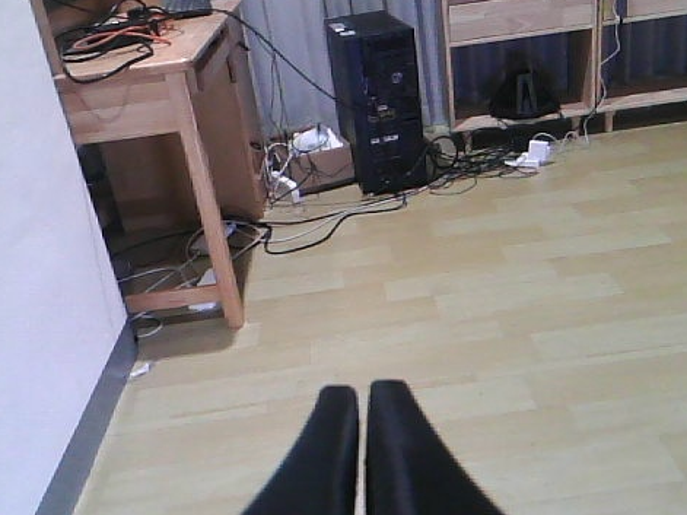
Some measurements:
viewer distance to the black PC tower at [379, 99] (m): 2.56
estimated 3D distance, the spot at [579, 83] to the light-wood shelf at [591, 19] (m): 0.31
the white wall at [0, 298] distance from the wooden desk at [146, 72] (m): 0.66
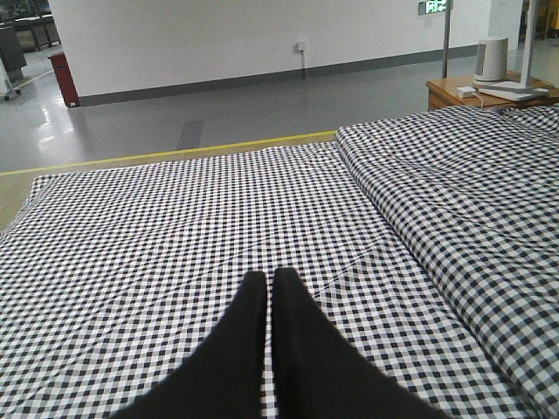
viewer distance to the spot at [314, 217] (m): 1.04
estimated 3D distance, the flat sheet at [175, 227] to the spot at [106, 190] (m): 0.40
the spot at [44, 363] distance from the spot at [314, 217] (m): 0.62
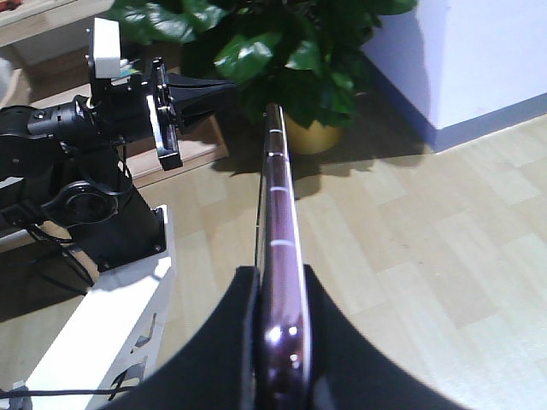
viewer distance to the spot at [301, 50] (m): 1.15
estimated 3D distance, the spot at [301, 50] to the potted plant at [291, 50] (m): 0.03
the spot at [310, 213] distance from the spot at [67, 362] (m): 1.13
